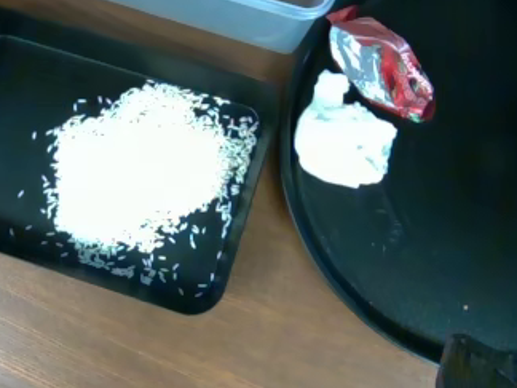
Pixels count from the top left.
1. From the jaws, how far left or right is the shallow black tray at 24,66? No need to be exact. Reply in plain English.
14 cm left.
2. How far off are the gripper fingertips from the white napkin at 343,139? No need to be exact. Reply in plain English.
Approximately 33 cm.
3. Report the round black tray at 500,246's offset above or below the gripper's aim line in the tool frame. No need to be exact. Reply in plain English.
Move 16 cm down.
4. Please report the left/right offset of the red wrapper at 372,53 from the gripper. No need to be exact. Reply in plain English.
Estimate: 14 cm right.
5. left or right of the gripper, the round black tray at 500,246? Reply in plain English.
It's right for the round black tray at 500,246.
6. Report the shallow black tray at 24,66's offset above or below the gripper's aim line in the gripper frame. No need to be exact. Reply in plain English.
Move 4 cm down.
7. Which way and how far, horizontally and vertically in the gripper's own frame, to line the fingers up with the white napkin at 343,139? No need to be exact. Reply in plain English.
Move 12 cm right and 8 cm down.
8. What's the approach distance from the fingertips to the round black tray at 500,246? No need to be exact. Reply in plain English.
Estimated 28 cm.
